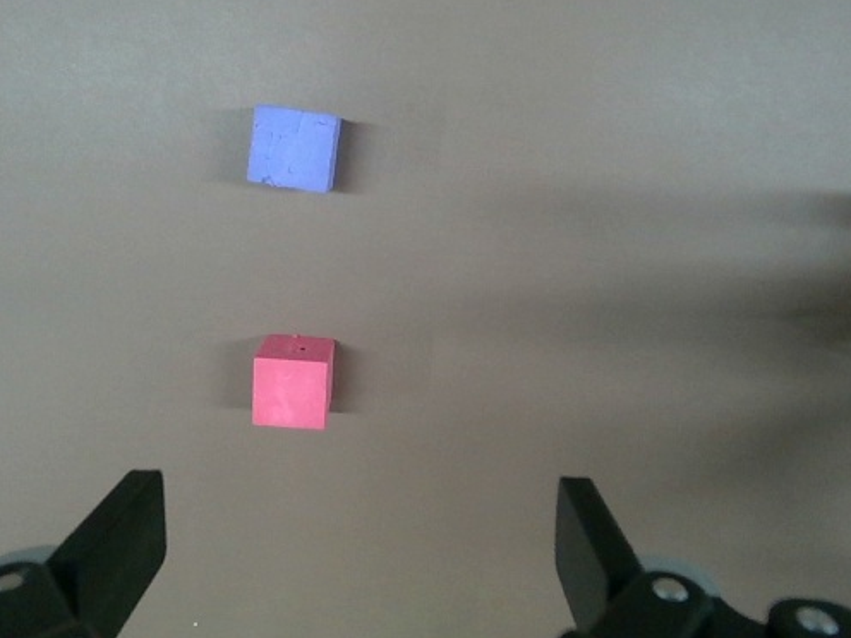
If a pan meant to centre the pinkish-red cube @ x=294, y=381 went the right way but far too far, which edge of the view would the pinkish-red cube @ x=294, y=381 drift toward, left or right?
=> Right.
If I widen the canvas only on the side where the pinkish-red cube @ x=294, y=381 lies relative to the gripper, do I extend the left or right edge?
=> Left.
